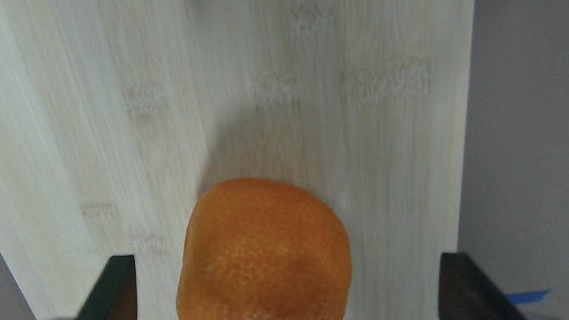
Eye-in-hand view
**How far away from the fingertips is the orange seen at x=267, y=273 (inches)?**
About 1.1 in from the orange seen at x=267, y=273.

